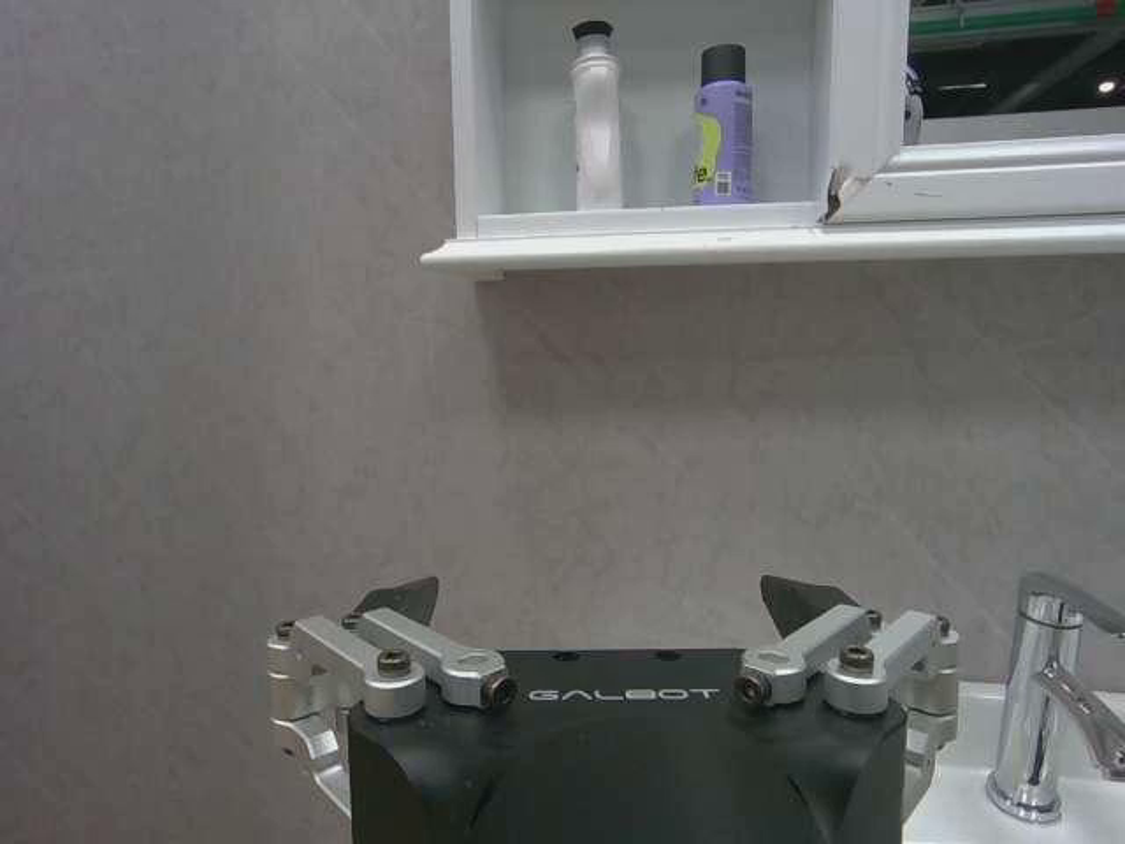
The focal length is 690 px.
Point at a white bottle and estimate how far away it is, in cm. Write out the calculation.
Location: (598, 115)
Opposite edges: (573, 116), (618, 115)
Apparent size = √((618 - 573)² + (116 - 115)²) = 45 px
Actual size ≈ 3.6 cm
Distance = focal length · actual size / apparent size = 690 · 3.6 / 45 = 55.2 cm
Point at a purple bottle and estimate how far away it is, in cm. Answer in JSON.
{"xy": [725, 125], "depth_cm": 50.2}
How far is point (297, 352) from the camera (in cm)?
67.1
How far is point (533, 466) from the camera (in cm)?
64.6
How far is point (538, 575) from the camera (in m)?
0.660
